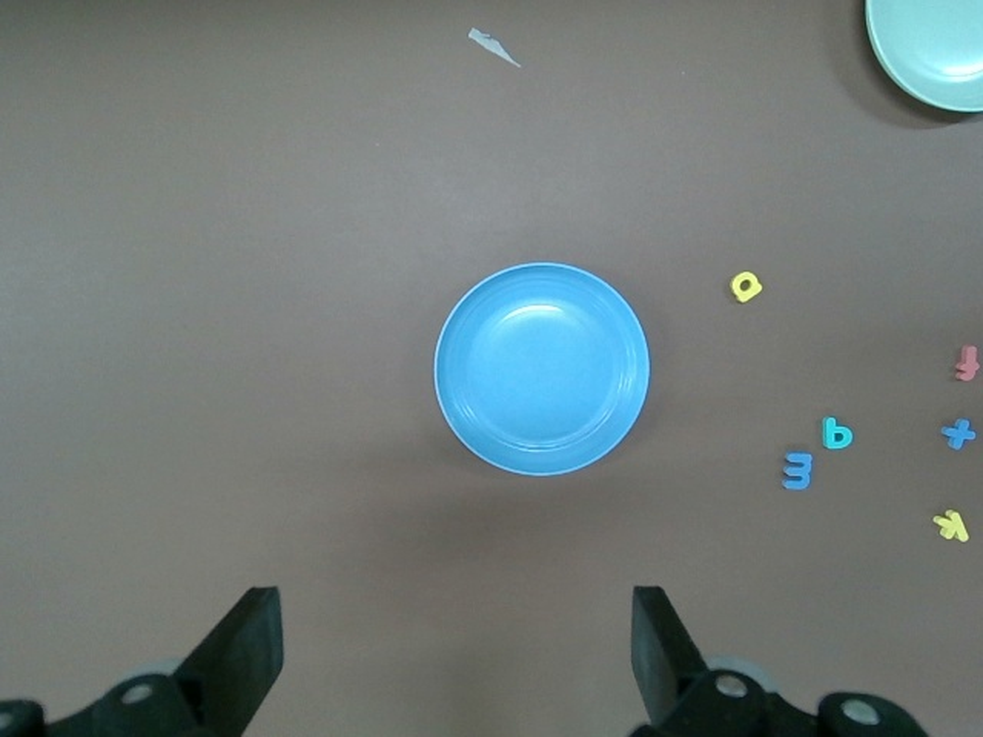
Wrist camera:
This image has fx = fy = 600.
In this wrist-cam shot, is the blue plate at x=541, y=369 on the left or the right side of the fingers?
Right.
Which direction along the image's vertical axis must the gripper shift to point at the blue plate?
Up.
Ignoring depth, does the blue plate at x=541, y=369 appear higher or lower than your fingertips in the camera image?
Higher.
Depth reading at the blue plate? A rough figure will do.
0.57 metres.
